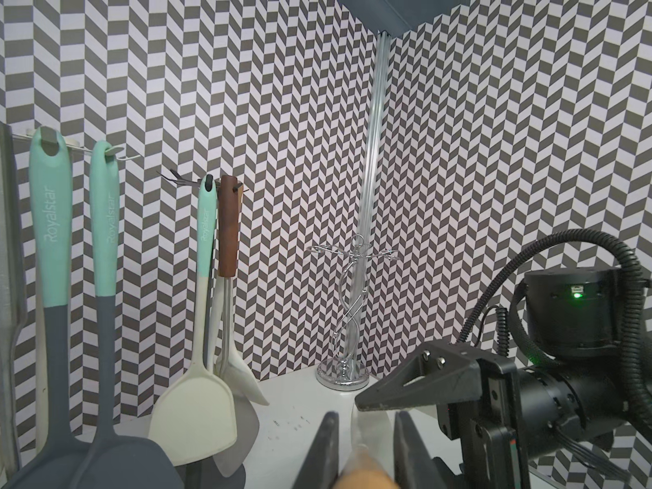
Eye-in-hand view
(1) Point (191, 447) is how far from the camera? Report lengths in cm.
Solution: Approximately 33.1 cm
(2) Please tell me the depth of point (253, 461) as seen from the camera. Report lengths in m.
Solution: Approximately 0.440 m
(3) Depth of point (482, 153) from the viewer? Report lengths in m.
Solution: Approximately 0.619 m
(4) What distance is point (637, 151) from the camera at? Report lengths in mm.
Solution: Approximately 420 mm
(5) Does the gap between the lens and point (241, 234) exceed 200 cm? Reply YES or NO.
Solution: NO
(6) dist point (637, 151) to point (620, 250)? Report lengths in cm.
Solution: Approximately 43.3 cm
